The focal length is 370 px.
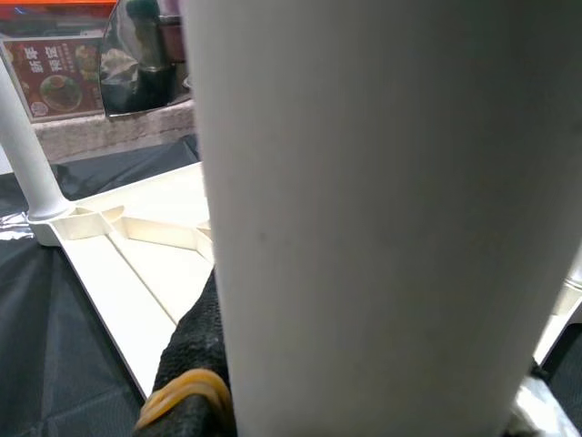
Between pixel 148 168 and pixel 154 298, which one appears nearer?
pixel 154 298

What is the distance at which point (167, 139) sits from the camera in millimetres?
1135

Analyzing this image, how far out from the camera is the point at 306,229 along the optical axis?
0.152 ft

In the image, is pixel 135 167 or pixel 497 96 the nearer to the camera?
pixel 497 96

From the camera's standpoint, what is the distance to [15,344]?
13.33 inches

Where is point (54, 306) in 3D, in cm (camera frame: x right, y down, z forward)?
(-24.6, 9.5, 38.0)

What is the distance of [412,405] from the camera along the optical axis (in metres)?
0.05

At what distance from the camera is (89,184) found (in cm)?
61.9

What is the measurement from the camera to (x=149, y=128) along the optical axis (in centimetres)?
109.3

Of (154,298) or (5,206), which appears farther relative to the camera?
(5,206)

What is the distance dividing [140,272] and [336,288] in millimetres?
355

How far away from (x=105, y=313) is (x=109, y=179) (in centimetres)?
38.3

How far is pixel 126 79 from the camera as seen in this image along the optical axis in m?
1.02

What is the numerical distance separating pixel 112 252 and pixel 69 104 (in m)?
0.81

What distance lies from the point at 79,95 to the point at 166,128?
24.0 cm

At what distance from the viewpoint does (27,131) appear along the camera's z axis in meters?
0.41

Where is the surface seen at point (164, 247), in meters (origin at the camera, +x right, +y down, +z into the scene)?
(-0.141, 0.036, 0.406)

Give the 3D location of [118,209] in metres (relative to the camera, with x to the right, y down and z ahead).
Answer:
(-0.221, -0.006, 0.469)

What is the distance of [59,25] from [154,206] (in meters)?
0.75

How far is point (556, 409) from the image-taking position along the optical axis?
0.06 m

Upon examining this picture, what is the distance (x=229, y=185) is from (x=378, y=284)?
0.02m

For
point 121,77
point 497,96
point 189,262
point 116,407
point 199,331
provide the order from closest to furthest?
point 497,96
point 199,331
point 116,407
point 189,262
point 121,77

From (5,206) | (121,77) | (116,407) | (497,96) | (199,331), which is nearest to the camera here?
(497,96)
